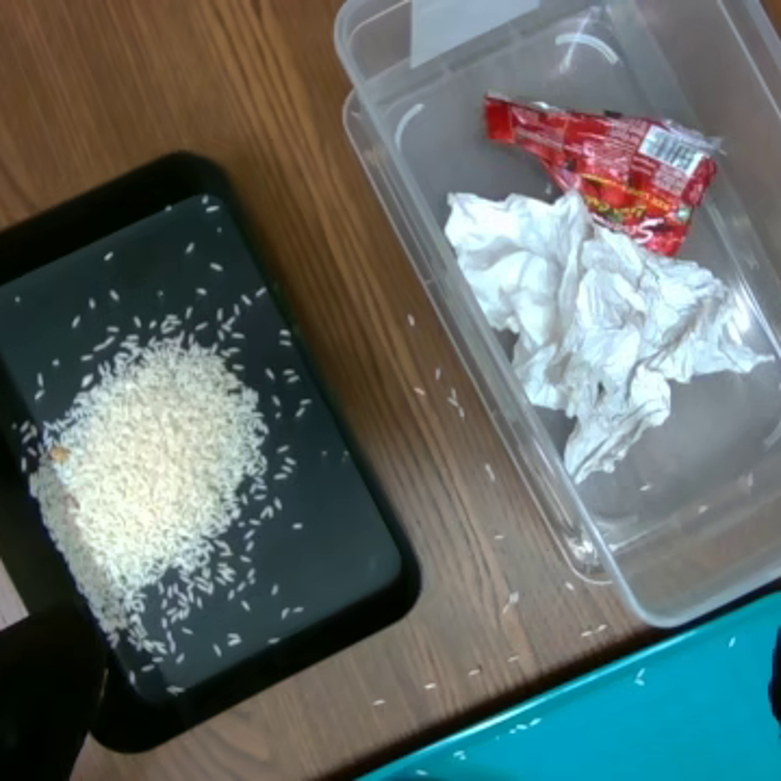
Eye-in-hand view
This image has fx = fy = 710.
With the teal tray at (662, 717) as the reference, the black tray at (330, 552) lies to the left in the picture.
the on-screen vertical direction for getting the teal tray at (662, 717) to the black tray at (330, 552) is up
